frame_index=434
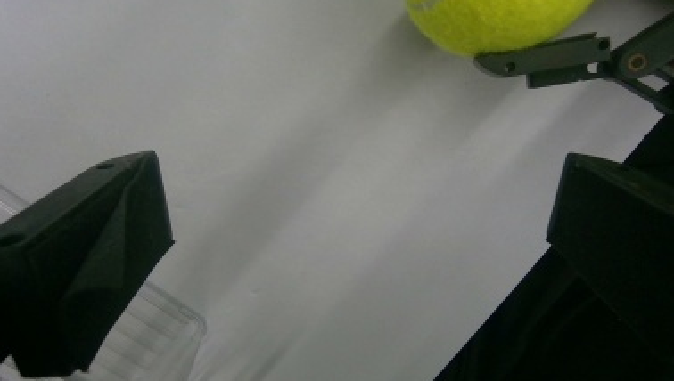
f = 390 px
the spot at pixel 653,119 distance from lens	21 centimeters.
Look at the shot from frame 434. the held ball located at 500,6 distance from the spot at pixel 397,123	9 centimeters.
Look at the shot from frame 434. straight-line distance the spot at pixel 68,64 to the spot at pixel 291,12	10 centimeters.
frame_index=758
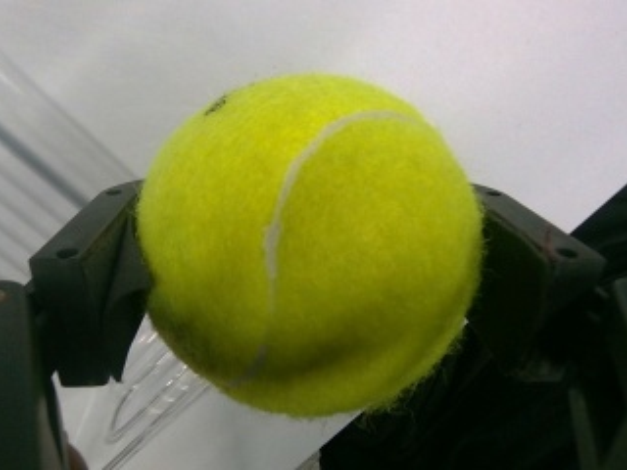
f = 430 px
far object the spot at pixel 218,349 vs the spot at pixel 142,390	The spot at pixel 142,390.
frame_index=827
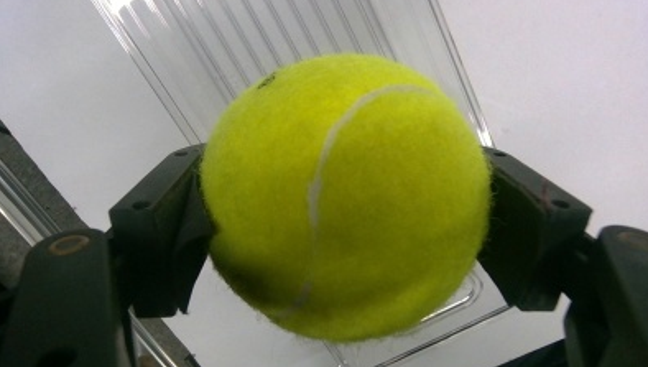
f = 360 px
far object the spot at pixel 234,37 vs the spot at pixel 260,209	The spot at pixel 234,37.
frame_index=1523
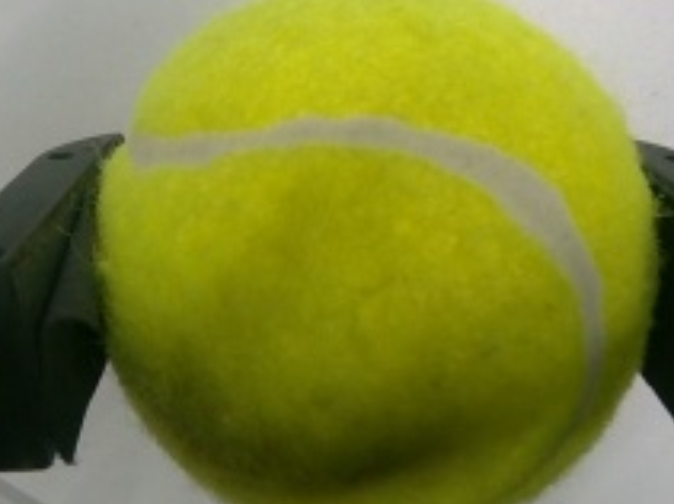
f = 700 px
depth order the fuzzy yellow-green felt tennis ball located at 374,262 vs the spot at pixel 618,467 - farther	The spot at pixel 618,467.
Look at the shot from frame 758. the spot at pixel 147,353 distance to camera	21 centimeters.
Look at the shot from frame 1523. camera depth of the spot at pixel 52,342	7 centimeters.
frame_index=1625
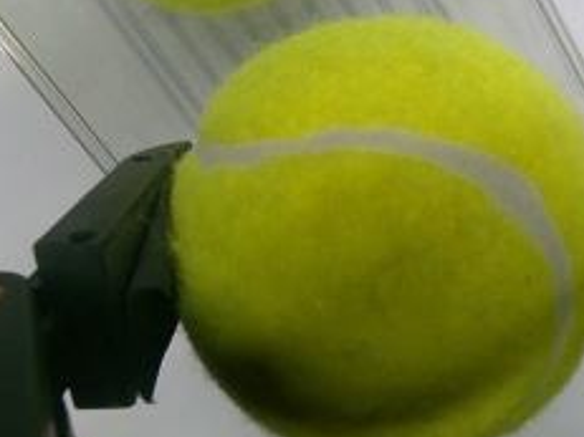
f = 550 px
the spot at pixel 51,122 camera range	19 centimeters.
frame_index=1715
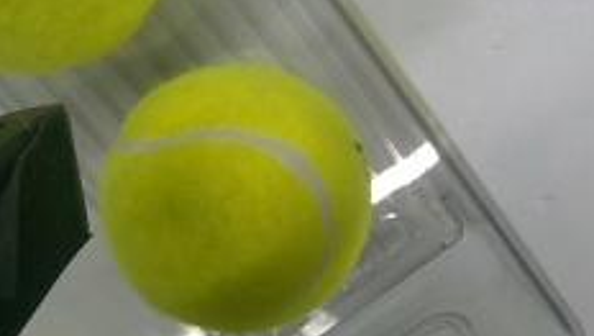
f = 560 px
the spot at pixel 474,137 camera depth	18 centimeters.
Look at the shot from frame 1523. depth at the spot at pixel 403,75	6 centimeters.
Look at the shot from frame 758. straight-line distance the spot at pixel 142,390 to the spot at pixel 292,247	18 centimeters.
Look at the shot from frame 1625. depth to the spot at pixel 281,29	18 centimeters.
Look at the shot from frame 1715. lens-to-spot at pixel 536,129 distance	18 centimeters.
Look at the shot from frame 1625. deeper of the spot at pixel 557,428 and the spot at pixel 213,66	The spot at pixel 557,428.
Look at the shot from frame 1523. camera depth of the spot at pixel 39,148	15 centimeters.
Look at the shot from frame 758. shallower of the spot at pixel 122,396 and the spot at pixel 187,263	The spot at pixel 187,263.
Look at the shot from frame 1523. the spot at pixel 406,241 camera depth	5 centimeters.
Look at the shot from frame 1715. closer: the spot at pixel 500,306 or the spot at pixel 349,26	The spot at pixel 349,26.
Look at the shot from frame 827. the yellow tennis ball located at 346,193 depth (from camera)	7 centimeters.
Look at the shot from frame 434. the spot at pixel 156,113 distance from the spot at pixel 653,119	26 centimeters.
